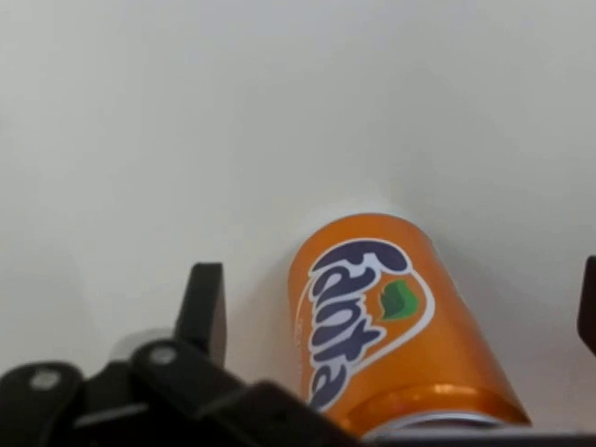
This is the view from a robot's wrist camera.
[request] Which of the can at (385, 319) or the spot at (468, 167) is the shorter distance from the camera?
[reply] can at (385, 319)
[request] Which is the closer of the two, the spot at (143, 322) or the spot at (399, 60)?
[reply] spot at (399, 60)
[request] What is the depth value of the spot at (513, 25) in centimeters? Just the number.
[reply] 21.2
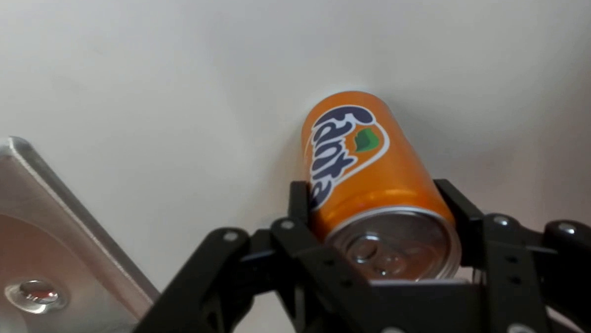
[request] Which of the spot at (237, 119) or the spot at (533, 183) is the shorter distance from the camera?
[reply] spot at (237, 119)
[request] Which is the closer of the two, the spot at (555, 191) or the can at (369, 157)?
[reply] can at (369, 157)
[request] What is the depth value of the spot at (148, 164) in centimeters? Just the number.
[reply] 22.8
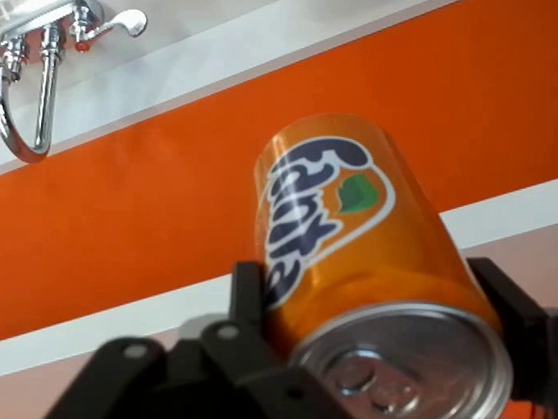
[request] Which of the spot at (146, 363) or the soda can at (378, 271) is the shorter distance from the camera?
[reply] spot at (146, 363)
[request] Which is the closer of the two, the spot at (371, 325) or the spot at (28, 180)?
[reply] spot at (371, 325)
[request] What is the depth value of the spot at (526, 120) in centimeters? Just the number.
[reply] 61.0
